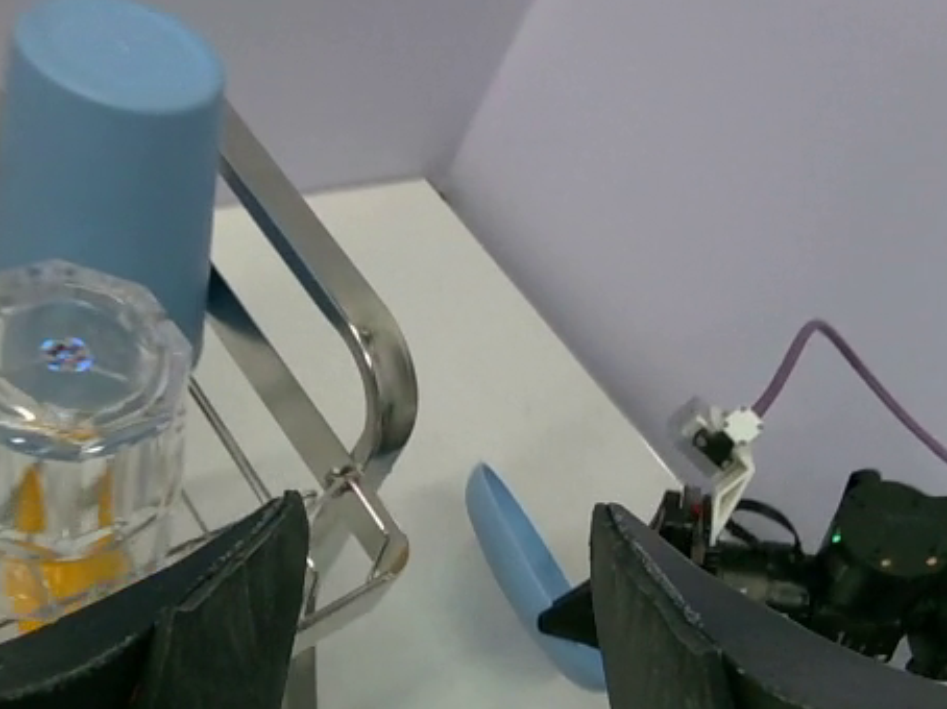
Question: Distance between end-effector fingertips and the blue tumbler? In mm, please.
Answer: About 170mm.

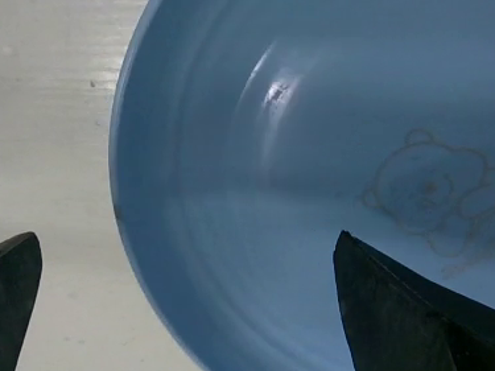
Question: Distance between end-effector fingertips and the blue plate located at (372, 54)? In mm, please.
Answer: About 76mm.

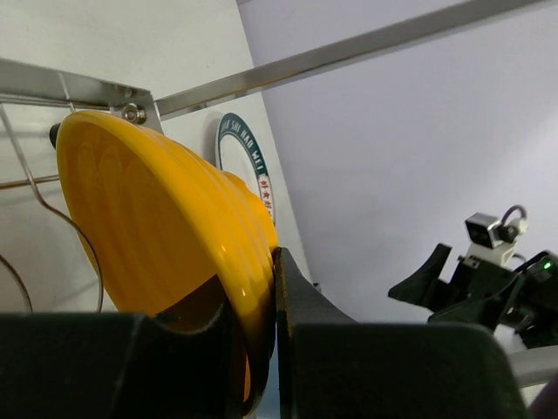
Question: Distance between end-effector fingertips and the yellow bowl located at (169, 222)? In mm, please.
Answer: About 53mm.

